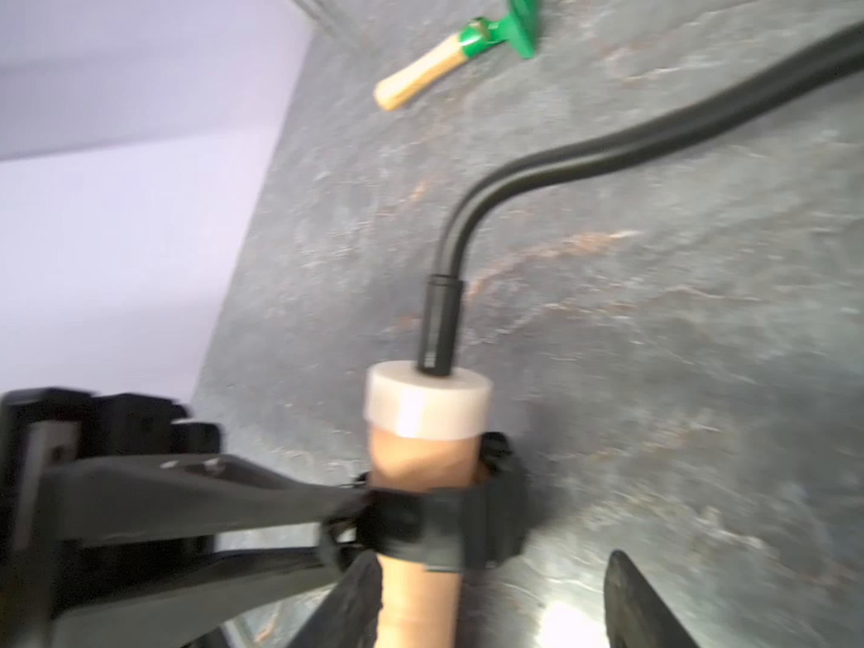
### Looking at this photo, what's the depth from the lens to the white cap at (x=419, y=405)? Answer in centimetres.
13.7cm.

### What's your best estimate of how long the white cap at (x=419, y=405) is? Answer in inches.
1.8in.

